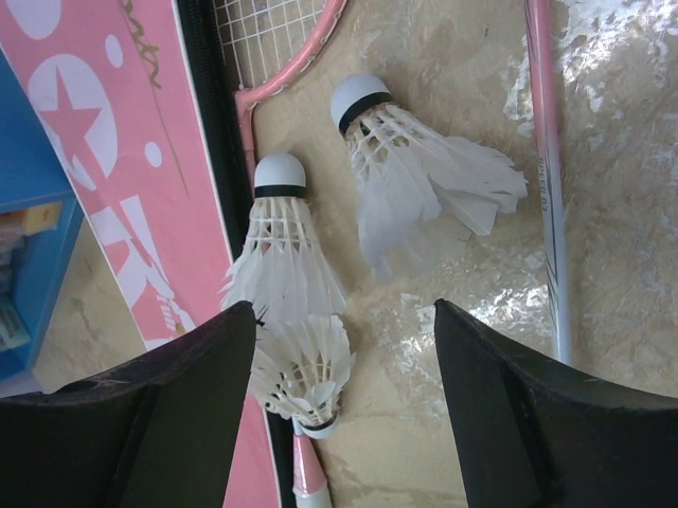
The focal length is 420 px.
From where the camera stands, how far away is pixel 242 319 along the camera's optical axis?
5.10 inches

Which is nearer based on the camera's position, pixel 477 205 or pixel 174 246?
pixel 477 205

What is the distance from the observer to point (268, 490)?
326 mm

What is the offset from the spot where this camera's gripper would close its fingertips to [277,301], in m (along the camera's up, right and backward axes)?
(-0.001, -0.031, -0.042)

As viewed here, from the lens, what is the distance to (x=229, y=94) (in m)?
0.213

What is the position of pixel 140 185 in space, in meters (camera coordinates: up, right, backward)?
(0.049, -0.137, -0.273)

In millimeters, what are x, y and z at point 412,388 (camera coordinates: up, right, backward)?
(-72, 36, -232)

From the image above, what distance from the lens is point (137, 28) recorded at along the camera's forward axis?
21.9 cm

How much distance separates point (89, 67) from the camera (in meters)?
0.262

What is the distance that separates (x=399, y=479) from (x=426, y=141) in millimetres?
220

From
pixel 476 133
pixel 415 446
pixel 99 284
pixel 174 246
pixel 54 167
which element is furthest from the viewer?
pixel 99 284

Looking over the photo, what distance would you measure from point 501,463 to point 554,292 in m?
0.091

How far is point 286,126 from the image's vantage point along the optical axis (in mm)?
217

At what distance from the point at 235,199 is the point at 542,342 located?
0.169 m

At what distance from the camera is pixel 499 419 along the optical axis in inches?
3.37

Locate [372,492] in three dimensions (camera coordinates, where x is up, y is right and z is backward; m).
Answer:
(-0.161, 0.017, -0.287)

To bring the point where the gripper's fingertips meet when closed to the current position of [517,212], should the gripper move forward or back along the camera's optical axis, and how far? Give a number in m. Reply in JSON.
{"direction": "forward", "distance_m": 0.019}

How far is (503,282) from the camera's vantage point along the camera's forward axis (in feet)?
0.595

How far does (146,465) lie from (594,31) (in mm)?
171

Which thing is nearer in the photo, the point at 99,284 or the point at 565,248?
the point at 565,248

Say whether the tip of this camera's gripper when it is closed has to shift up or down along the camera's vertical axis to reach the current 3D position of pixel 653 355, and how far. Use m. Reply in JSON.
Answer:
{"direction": "down", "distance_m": 0.018}

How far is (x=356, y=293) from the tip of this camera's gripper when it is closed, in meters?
0.082

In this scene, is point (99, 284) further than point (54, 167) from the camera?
Yes

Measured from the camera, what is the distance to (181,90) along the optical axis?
0.705ft

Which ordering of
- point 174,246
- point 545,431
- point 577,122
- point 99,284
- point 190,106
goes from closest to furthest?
point 545,431 < point 577,122 < point 190,106 < point 174,246 < point 99,284

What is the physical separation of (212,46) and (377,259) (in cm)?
14.2

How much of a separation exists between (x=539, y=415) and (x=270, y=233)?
157mm
